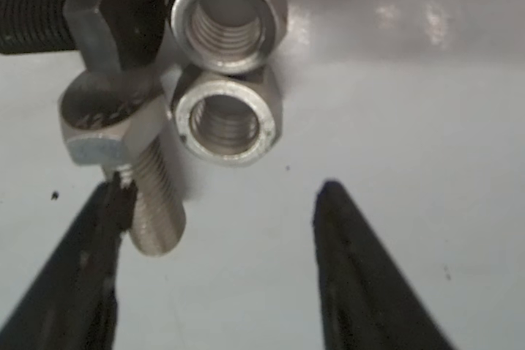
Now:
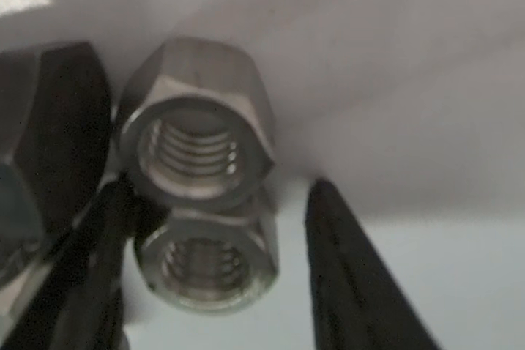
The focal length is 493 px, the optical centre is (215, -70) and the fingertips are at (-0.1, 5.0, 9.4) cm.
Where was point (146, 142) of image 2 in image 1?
[191, 21]
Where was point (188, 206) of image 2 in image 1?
[223, 68]
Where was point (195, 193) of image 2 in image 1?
[224, 64]
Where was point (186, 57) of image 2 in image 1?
out of view
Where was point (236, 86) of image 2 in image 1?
out of view
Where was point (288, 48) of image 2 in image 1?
out of view
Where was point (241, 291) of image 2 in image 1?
[251, 146]
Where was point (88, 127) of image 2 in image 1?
[150, 10]
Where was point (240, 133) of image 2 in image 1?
[256, 14]
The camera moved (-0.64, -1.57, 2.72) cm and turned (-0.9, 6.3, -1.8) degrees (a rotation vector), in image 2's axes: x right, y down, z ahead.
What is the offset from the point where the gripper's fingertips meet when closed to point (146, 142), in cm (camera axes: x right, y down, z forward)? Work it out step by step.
In image 1: (191, 21)
Lens distortion: small
Corrected for the turn = (191, 21) rotated by (0.9, -6.3, 1.8) degrees = (134, 12)
Disparity in y = 12 - 142 = -130 px
Pixels from centre = 12 - (-70) = 82 px
Depth = (focal length * move down - pixels from centre * move ahead) / disparity = (493 * (-1.57) - 82 * 2.72) / (-130) = (-774.01 - 223.04) / (-130) = -997.05 / (-130) = 7.7 cm
Right of the camera ~ -1.1 cm
Down from the camera ~ 3.1 cm
Offset = (right, down, depth) - fingertips = (-1.1, 3.1, 7.7) - (-0.1, 5.0, 9.4) = (-1.0, -1.9, -1.7) cm
Between the fingers? no
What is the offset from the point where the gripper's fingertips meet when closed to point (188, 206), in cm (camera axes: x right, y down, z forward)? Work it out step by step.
In image 1: (223, 68)
Lens distortion: small
Corrected for the turn = (223, 68) rotated by (0.9, -6.3, 1.8) degrees = (165, 60)
Disparity in y = 60 - 206 = -146 px
Pixels from centre = 60 - (-70) = 130 px
Depth = (focal length * move down - pixels from centre * move ahead) / disparity = (493 * (-1.57) - 130 * 2.72) / (-146) = (-774.01 - 353.6) / (-146) = -1127.61 / (-146) = 7.7 cm
Right of the camera ~ -0.4 cm
Down from the camera ~ 4.1 cm
Offset = (right, down, depth) - fingertips = (-0.4, 4.1, 7.7) - (-0.1, 5.0, 9.4) = (-0.3, -0.9, -1.7) cm
Between the fingers? maybe
